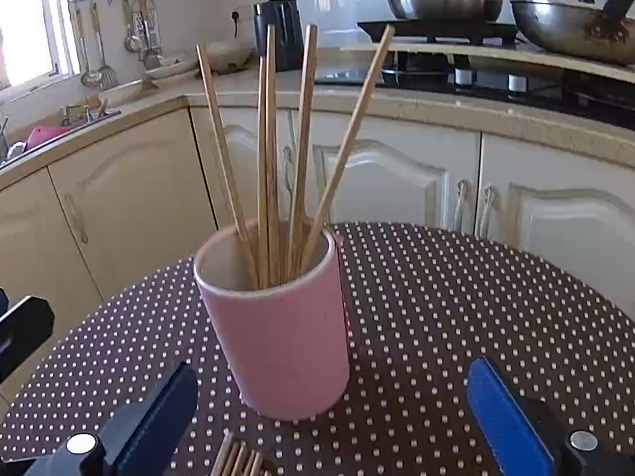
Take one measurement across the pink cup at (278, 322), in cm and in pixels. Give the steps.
Actual size ≈ 7.5 cm
Edge pixels: (215, 329), (344, 316)
Apparent size = √((344 - 215)² + (329 - 316)²) = 130 px
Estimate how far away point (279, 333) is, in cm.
20.1
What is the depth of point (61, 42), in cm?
107.4
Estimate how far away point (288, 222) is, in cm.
24.3
